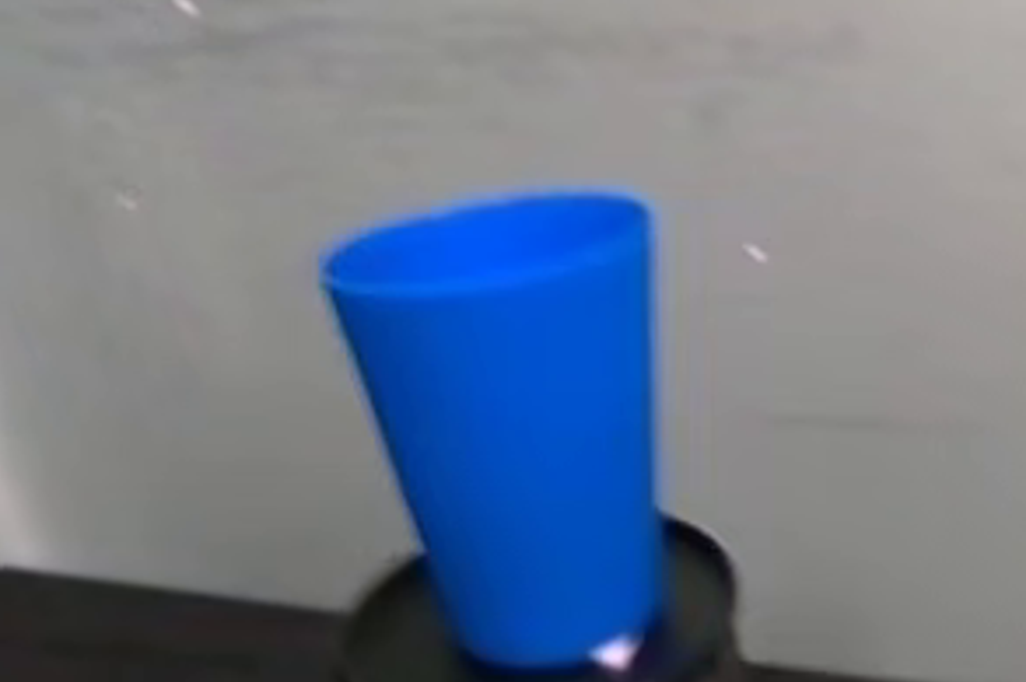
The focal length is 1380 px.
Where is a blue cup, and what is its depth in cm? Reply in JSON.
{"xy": [491, 316], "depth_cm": 23.2}
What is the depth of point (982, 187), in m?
0.61
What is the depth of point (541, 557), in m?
0.26
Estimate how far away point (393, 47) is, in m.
0.71
